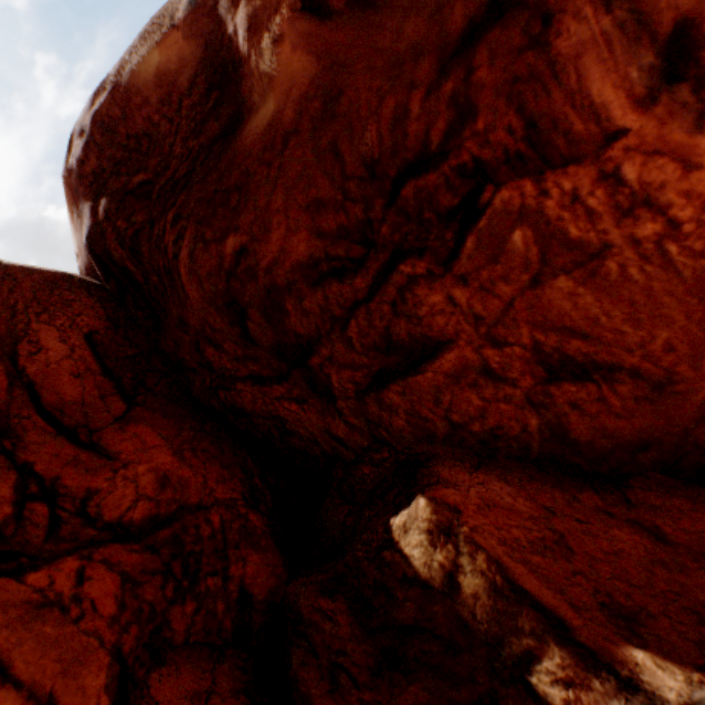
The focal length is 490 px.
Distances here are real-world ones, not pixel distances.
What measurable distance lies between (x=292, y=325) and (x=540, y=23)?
5.45 metres

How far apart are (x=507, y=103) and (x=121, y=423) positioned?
28.0 ft

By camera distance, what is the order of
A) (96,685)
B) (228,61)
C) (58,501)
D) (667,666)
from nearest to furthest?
(667,666) < (96,685) < (58,501) < (228,61)

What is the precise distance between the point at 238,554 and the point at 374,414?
344cm

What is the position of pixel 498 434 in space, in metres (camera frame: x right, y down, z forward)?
(2.28, 1.29, 7.97)

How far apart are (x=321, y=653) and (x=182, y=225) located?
25.8 feet

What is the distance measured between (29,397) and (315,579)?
5995mm

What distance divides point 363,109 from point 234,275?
371cm

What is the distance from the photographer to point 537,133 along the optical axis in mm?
5960

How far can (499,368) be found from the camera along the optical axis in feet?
23.8

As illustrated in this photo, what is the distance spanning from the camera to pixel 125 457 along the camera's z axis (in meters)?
8.65

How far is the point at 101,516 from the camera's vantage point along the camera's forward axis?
7.61m

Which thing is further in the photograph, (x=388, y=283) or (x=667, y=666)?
(x=388, y=283)

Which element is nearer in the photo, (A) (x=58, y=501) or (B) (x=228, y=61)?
(A) (x=58, y=501)

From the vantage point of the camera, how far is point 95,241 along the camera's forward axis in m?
11.1

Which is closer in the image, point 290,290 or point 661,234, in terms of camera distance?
point 661,234

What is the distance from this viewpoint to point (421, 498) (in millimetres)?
6571

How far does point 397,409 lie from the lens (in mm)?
8428

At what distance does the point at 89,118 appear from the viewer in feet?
36.9

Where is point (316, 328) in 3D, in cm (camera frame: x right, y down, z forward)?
(-64, -41, 834)

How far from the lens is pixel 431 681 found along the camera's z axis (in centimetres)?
571

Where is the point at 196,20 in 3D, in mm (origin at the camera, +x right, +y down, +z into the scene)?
(-3053, -6436, 9219)

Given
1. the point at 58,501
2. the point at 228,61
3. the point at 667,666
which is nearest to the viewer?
the point at 667,666
